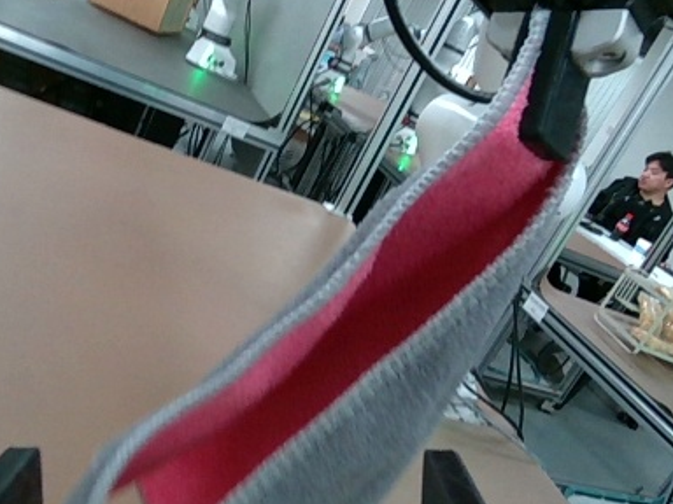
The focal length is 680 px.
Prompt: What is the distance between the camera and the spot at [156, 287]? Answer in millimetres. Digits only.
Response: 877

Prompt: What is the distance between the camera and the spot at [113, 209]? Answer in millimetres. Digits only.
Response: 1020

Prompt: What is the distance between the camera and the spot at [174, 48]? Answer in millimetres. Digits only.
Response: 2355

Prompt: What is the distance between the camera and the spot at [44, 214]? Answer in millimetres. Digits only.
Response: 897

